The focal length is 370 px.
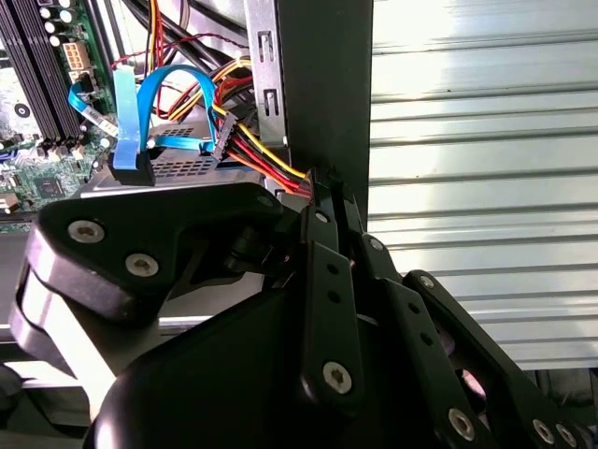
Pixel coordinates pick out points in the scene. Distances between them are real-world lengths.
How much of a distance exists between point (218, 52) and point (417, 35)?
0.538ft

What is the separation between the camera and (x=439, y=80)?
0.318 meters

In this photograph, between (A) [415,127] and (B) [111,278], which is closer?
(B) [111,278]

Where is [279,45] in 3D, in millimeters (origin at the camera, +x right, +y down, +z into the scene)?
(-7, -71, 148)

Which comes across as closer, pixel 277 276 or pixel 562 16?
pixel 277 276

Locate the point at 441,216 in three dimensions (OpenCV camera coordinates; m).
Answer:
(0.152, -0.007, 0.390)

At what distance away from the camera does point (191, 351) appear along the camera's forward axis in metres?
0.065

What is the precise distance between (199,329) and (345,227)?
7.3cm

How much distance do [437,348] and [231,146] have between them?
124 millimetres

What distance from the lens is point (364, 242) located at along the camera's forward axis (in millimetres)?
123

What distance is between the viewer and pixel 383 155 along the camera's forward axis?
14.00 inches

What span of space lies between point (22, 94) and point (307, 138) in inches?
11.23

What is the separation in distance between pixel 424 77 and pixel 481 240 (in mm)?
194

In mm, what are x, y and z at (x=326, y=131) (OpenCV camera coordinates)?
(13, -40, 163)

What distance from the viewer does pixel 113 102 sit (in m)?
0.314

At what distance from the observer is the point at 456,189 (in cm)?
37.3

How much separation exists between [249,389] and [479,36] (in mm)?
335

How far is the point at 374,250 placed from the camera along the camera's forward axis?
0.121m

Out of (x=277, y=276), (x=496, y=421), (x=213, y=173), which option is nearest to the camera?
(x=496, y=421)

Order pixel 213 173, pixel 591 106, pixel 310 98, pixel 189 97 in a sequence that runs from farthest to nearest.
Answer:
pixel 591 106, pixel 189 97, pixel 213 173, pixel 310 98

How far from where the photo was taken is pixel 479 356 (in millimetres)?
98

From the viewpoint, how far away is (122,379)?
0.057 meters

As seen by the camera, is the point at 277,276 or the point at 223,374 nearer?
the point at 223,374
